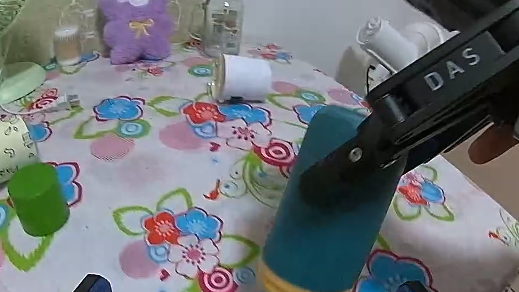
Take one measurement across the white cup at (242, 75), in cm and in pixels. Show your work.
Actual size ≈ 6.1 cm
Opposite edges: (241, 100), (244, 57)
Apparent size = √((244 − 241)² + (100 − 57)²) = 43 px
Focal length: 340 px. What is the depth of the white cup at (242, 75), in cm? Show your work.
Depth = focal length × actual size / apparent size = 340 × 6.1 / 43 = 48.2 cm
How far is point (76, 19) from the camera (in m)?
0.57
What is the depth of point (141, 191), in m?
0.32
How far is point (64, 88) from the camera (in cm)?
49.2
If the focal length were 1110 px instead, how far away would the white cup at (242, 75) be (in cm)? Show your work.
Depth = focal length × actual size / apparent size = 1110 × 6.1 / 43 = 157.5 cm
